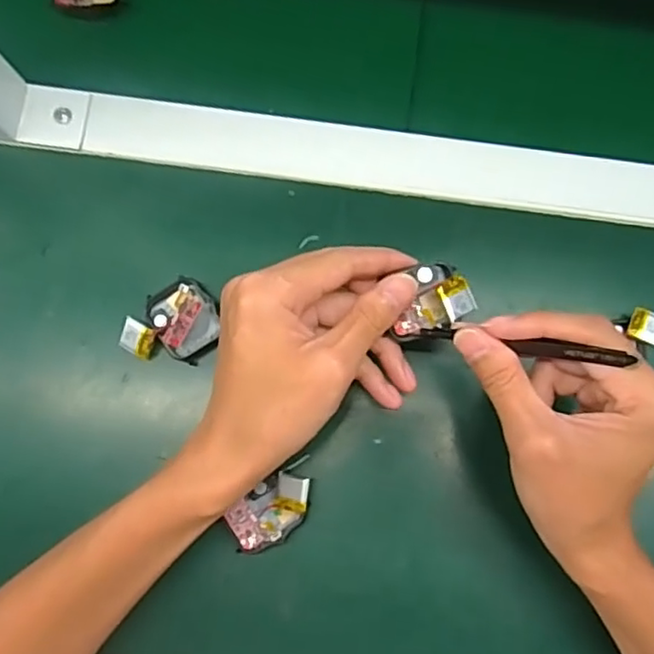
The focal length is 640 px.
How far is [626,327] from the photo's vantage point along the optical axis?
14.71 inches

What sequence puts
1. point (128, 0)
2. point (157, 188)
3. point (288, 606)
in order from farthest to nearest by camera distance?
point (128, 0), point (157, 188), point (288, 606)

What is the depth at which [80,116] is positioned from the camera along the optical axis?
42.8cm

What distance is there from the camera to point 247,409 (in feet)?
0.976

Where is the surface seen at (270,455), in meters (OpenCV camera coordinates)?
(-0.026, 0.062, 0.302)

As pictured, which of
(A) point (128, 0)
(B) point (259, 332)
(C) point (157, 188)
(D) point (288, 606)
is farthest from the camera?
(A) point (128, 0)

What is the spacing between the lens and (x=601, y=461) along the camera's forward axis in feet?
0.898

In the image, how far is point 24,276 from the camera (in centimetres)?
41.7

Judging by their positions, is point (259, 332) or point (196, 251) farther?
point (196, 251)

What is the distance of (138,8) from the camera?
0.453 m

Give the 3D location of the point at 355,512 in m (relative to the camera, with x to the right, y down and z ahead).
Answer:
(0.019, 0.115, 0.384)

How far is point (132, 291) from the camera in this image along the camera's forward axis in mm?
402

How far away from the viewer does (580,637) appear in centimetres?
34.2

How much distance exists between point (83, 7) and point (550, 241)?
1.101 ft

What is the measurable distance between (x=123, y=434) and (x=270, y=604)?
0.441ft

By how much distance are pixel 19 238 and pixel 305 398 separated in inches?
9.35

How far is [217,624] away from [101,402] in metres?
0.150

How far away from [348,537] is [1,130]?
0.323m

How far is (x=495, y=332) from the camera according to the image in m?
0.293

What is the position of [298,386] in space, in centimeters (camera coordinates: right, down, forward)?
(-1.2, 2.8, 29.4)

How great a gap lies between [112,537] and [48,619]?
51 millimetres

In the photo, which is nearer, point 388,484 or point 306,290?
point 306,290

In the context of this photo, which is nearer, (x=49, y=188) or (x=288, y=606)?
(x=288, y=606)
